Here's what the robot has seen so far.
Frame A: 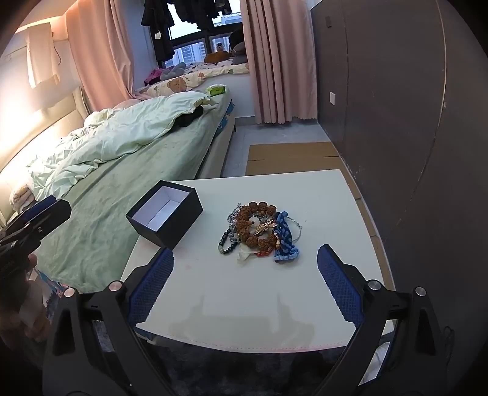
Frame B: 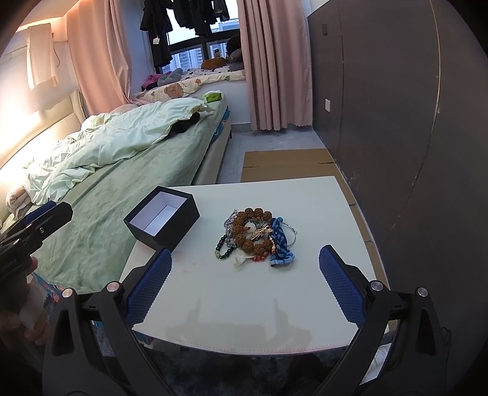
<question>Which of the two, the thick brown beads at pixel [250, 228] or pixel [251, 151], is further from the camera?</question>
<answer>Pixel [251, 151].</answer>
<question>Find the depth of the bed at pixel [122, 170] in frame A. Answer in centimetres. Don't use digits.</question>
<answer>Sixty-one centimetres.</answer>
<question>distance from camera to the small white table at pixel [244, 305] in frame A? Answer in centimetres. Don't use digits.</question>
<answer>Twenty-three centimetres.</answer>
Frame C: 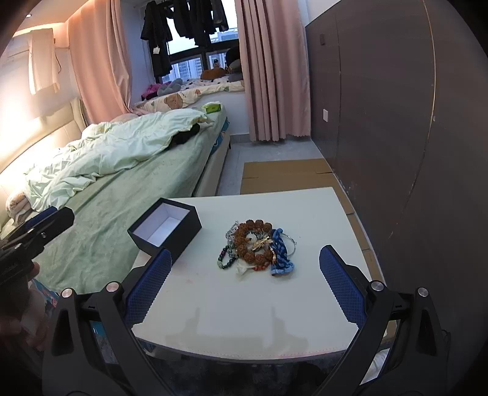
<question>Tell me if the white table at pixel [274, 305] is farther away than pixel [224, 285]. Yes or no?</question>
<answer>No.</answer>
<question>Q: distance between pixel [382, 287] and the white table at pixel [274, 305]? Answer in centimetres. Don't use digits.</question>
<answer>Twenty-three centimetres.</answer>
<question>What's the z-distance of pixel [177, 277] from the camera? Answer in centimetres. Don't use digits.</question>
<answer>Thirty centimetres.</answer>
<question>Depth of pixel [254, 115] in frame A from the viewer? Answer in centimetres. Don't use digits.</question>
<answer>One hundred eighty centimetres.</answer>
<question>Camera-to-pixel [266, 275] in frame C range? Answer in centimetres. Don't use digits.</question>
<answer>Twenty-nine centimetres.</answer>
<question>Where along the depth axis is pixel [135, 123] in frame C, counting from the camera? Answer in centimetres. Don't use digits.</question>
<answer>One hundred fifteen centimetres.</answer>
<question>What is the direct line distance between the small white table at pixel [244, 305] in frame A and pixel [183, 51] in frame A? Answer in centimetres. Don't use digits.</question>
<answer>Three hundred six centimetres.</answer>
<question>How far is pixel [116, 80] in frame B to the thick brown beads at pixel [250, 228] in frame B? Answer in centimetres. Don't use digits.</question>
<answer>Two hundred twelve centimetres.</answer>
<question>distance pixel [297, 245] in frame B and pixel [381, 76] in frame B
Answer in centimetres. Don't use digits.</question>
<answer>Seventy-eight centimetres.</answer>
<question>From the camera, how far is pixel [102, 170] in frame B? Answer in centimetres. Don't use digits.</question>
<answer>Seventy centimetres.</answer>
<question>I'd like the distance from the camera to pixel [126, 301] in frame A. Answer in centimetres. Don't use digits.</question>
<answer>Six centimetres.</answer>
